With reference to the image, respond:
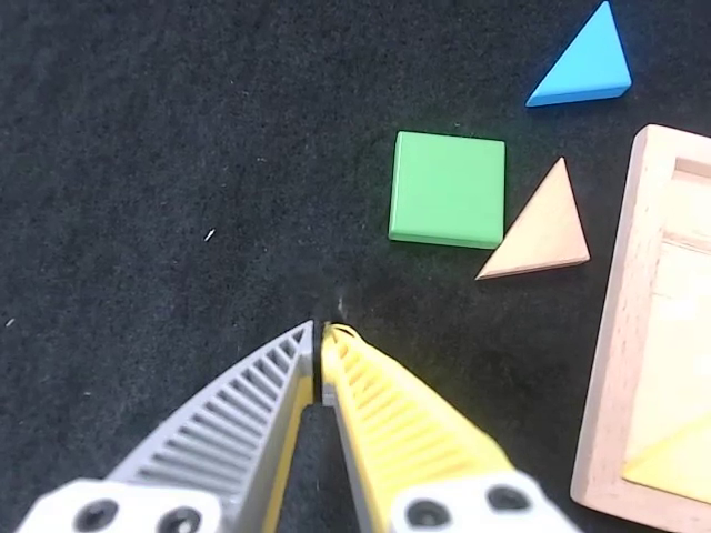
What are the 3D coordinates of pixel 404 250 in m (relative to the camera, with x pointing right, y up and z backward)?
(0.020, 0.003, -0.162)

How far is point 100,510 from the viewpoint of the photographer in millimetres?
71

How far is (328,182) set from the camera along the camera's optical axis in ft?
0.552

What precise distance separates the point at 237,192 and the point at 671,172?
13.9 cm

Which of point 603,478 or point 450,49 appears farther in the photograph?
point 450,49

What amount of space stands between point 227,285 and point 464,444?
0.096m

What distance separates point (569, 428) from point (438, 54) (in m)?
0.130

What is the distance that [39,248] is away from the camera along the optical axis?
165 millimetres

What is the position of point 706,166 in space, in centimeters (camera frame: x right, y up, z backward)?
(11.7, 3.0, -16.3)

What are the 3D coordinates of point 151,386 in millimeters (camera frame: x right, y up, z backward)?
(-58, -38, -153)

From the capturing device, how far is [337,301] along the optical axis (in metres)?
0.159

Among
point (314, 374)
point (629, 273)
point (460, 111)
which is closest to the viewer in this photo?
point (314, 374)

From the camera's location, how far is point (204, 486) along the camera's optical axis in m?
0.079

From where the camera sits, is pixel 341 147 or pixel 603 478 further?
pixel 341 147

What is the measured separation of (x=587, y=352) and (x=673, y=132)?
0.077 meters

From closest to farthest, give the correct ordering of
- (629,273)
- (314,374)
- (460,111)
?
(314,374) → (629,273) → (460,111)

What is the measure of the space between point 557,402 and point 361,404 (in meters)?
0.078

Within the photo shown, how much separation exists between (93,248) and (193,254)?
33 mm

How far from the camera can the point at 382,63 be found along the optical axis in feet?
0.586

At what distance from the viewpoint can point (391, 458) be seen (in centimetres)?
8.7

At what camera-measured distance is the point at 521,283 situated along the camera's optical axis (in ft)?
0.522

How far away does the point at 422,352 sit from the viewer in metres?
0.155

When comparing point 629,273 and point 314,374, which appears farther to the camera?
point 629,273
